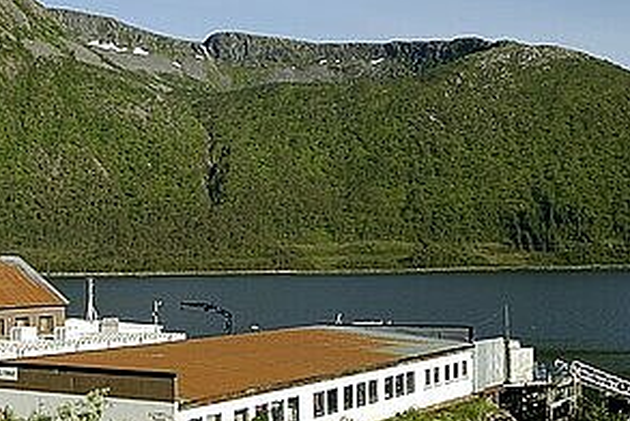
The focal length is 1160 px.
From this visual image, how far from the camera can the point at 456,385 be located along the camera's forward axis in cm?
4080

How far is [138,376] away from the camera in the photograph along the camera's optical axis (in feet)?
86.3

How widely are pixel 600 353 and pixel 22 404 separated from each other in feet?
162

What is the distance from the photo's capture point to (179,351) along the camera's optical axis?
34840 millimetres

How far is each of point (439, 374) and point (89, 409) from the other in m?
35.4

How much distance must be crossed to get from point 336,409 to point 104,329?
19.0 metres

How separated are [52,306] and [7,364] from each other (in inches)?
825

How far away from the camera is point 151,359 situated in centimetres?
3206

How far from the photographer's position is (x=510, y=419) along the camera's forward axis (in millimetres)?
41417

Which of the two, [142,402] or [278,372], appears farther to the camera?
[278,372]

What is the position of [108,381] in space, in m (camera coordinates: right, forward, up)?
(-4.82, 26.71, -4.00)

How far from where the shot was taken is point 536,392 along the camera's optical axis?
45.7m

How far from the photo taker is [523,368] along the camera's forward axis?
163 ft

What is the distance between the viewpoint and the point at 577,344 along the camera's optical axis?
7541 cm

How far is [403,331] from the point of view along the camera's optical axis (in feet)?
153

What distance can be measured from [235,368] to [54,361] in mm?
4999

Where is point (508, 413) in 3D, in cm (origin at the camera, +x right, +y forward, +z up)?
(712, 4299, -751)

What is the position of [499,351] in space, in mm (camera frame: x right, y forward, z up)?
(7392, 46754, -5660)

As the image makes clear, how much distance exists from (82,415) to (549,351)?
227ft

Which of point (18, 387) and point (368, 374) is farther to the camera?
point (368, 374)

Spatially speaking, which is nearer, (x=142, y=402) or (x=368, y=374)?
(x=142, y=402)
